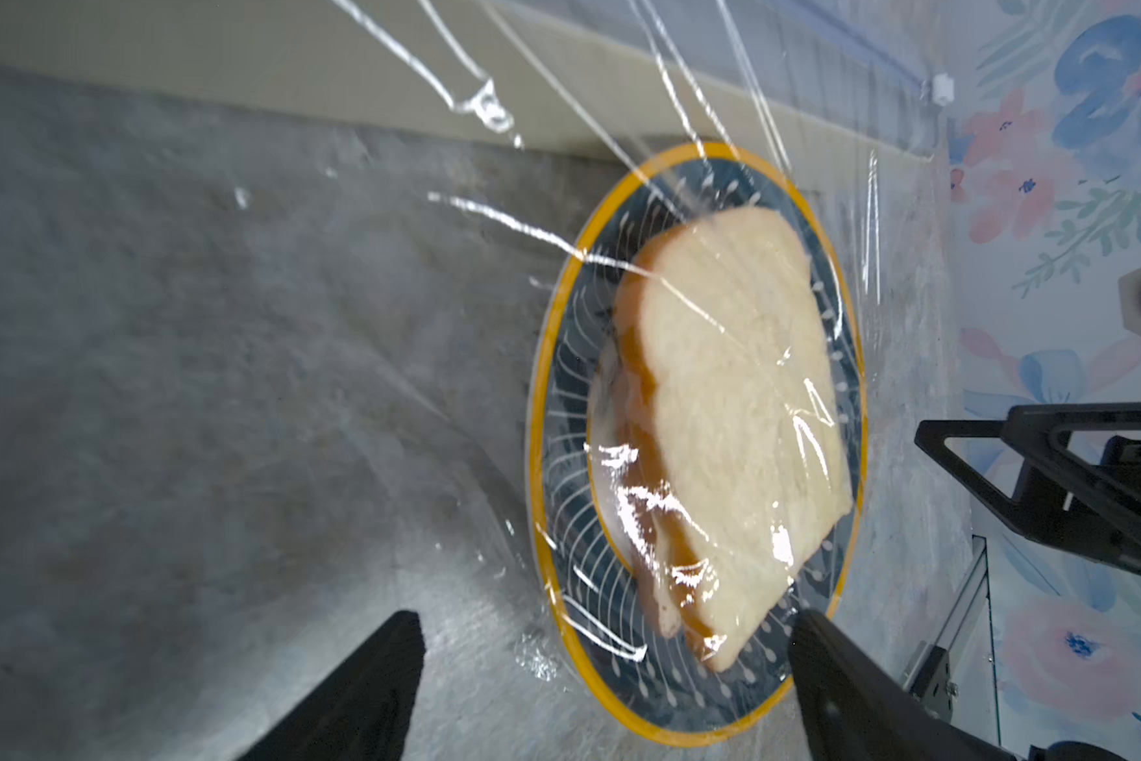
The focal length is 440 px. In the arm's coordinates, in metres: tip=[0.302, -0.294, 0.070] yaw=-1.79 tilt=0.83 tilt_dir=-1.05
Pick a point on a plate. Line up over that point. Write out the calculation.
Plate: pixel (681, 705)
Going straight down, the gripper lands at: (558, 593)
Error right in the image ≈ 0.048 m
Error up in the image ≈ -0.047 m
Image right, in the arm's axes = (cos(yaw), sin(yaw)) = (cos(-1.79), sin(-1.79)) = (-0.217, -0.976)
Image up, in the arm's axes = (-sin(yaw), cos(yaw)) = (0.976, -0.217)
Move = error right × image right + error up × image up = 0.048 × (-0.217, -0.976) + (-0.047) × (0.976, -0.217) = (-0.056, -0.037) m
New position = tip + move = (0.302, -0.294) + (-0.056, -0.037) = (0.246, -0.331) m
Length of the move = √((-0.056)² + (-0.037)²) = 0.067 m
Already lined up (within 0.02 m)? 0.067 ≥ 0.02, so no
